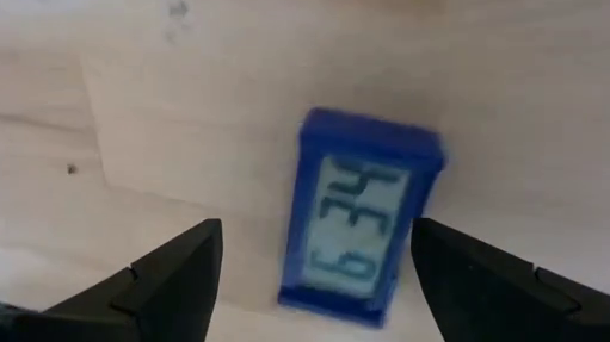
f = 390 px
Test: the dark blue digital clock width greater than 5.9cm?
A) Yes
B) No

B)

So how far away from us is the dark blue digital clock in this picture?
A) 45.8cm
B) 21.5cm
C) 10.1cm

C)

